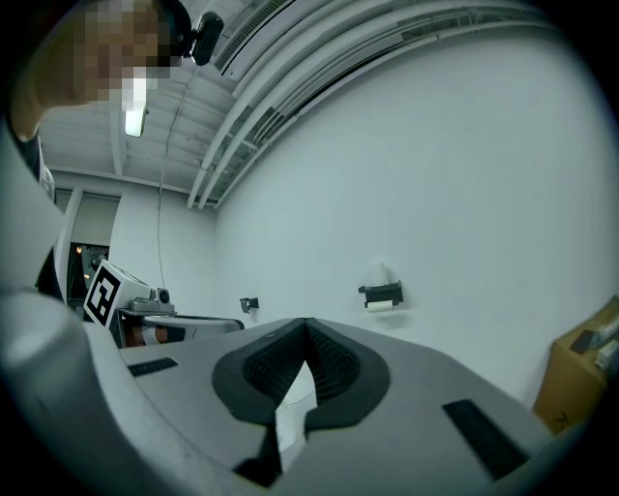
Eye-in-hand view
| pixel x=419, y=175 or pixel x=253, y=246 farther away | Pixel x=253, y=246 |
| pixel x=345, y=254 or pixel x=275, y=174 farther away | Pixel x=275, y=174 |
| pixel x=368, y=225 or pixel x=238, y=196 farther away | Pixel x=238, y=196 |
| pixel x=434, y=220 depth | 53.0 centimetres |
